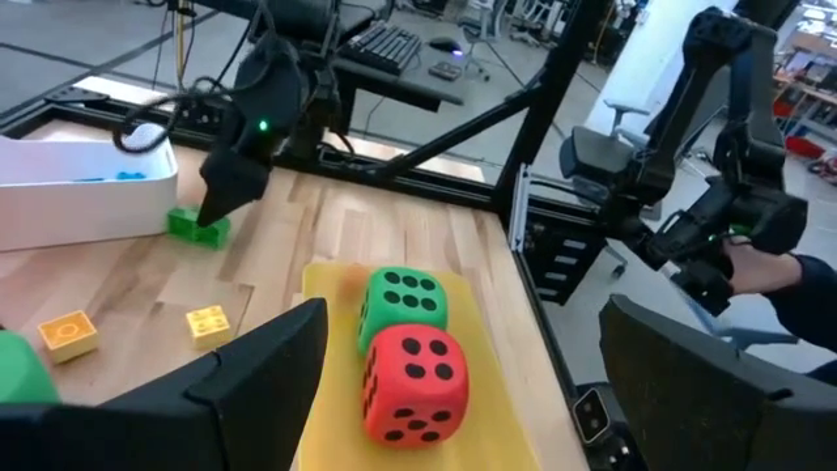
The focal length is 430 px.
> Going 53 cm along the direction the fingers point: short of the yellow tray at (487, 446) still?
no
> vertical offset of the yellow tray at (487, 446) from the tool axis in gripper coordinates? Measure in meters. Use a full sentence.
The gripper's vertical error to the yellow tray at (487, 446), expressed in its own frame, is 0.268 m down.
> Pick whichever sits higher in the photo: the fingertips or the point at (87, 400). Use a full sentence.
In the photo, the fingertips appear higher than the point at (87, 400).
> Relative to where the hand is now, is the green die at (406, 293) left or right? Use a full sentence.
To line up with the green die at (406, 293), the gripper must shift left.
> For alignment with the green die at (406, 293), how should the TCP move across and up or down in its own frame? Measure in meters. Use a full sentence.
The in-plane displacement from the gripper axis to the green die at (406, 293) amounts to 0.027 m to the left and 0.141 m down.
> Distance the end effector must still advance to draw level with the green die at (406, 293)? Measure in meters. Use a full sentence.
Depth-wise, along the approach, the green die at (406, 293) lies in front of the fingers by 0.285 m.
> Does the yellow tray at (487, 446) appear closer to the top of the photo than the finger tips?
No.
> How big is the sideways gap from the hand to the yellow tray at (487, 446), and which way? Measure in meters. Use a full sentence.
The left/right gap between the gripper fingers and the yellow tray at (487, 446) measures 0.051 m to the right.
